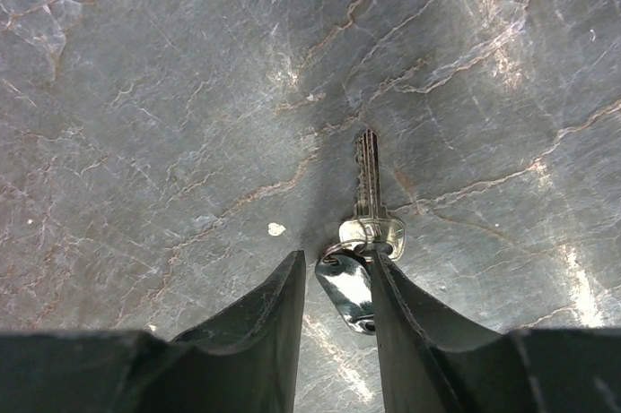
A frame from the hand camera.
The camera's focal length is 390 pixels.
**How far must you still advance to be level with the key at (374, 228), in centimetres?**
0.6

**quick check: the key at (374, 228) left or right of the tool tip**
right

